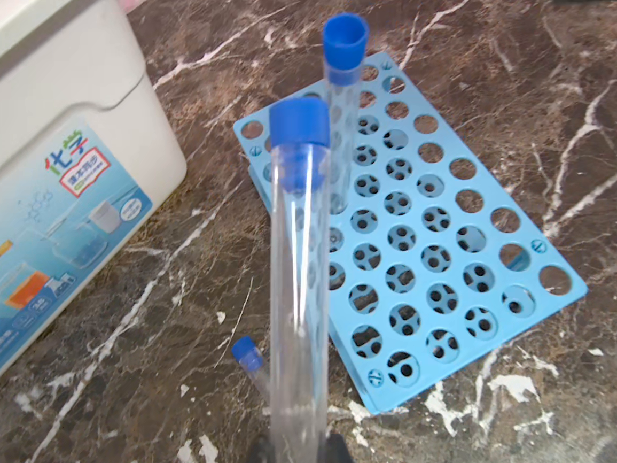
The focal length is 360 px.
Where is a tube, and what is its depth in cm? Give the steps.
Position in the image: (301, 152)
Edge pixels: (270, 334), (327, 334)
Apparent size = 327 - 270 = 57 px
Physical size ≈ 1.4 cm
Distance = focal length · physical size / apparent size = 360 · 1.4 / 57 = 8.8 cm
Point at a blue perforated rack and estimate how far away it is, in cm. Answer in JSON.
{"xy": [446, 270], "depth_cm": 20.1}
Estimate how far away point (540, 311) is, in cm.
18.7
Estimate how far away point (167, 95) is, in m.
0.362
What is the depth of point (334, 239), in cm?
22.4
